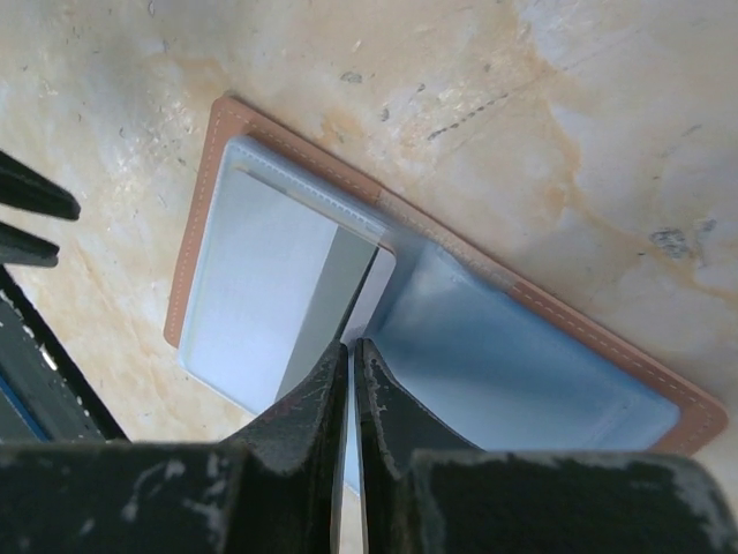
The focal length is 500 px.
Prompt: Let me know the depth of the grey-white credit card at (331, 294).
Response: ~14.9cm.

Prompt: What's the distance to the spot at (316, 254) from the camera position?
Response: ~14.7cm.

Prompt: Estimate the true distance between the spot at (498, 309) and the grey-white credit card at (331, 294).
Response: ~4.9cm.

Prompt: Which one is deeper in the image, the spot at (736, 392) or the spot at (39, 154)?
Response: The spot at (39, 154).

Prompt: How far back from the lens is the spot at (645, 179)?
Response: ~10.8cm.

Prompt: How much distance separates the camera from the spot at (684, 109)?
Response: ~10.0cm.

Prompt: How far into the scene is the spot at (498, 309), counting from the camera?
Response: ~13.3cm.

